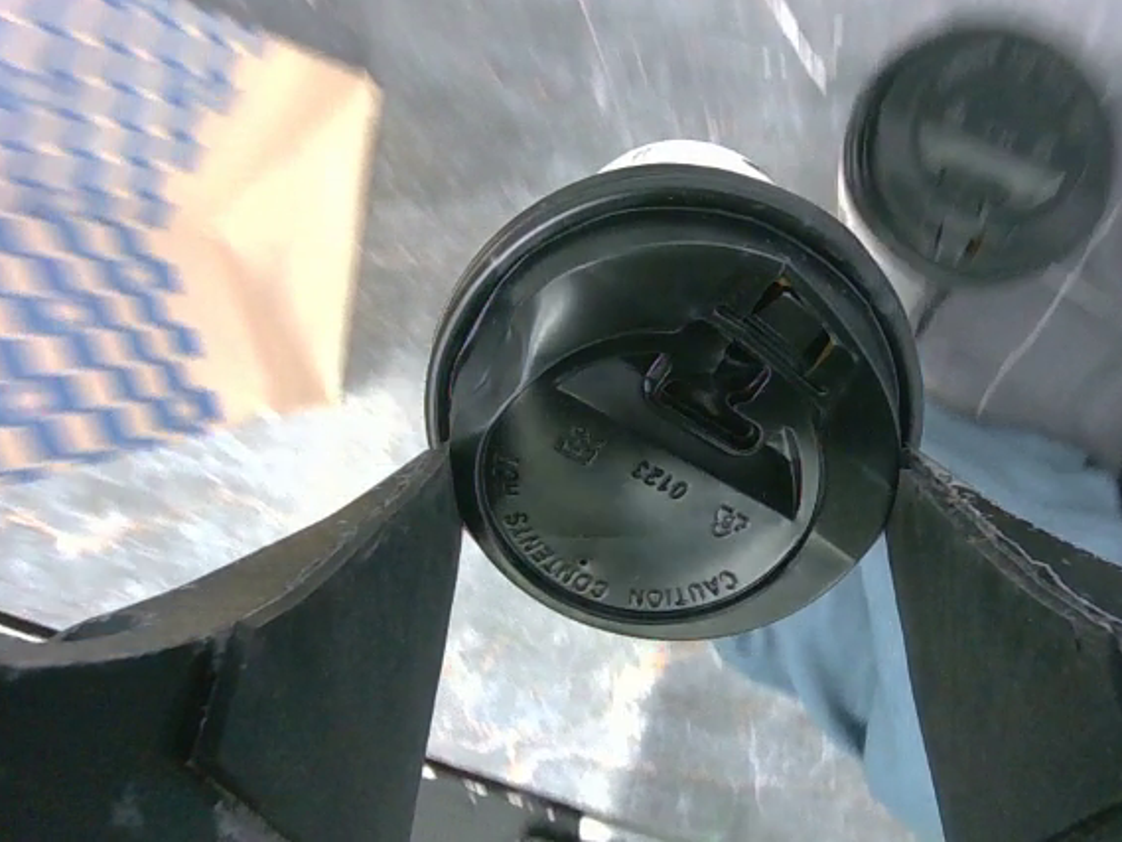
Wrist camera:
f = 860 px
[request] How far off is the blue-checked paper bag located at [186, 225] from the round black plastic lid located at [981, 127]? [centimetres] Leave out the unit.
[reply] 34.9
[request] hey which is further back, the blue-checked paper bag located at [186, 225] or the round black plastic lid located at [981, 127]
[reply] blue-checked paper bag
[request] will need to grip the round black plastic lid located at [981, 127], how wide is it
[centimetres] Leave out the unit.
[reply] 8.6
